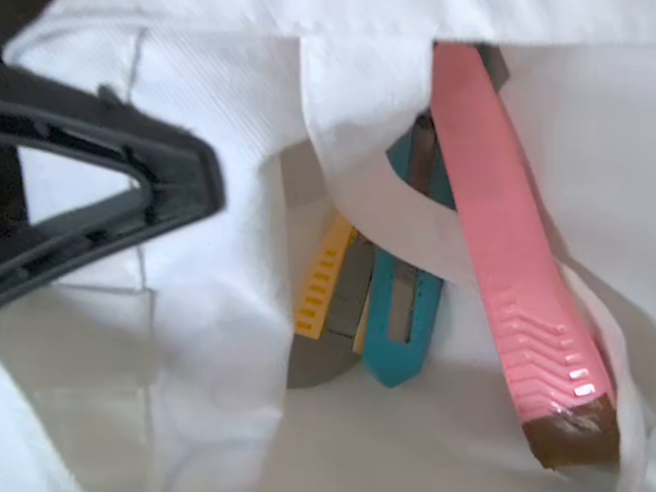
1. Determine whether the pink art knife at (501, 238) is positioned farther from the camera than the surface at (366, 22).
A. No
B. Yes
B.
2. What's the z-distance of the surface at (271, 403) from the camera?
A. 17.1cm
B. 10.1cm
A.
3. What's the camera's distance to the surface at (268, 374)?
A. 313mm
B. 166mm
B.
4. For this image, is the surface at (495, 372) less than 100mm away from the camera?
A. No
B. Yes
A.
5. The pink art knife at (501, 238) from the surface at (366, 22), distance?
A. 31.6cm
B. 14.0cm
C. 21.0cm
B.
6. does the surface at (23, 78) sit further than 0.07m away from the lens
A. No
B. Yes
B.
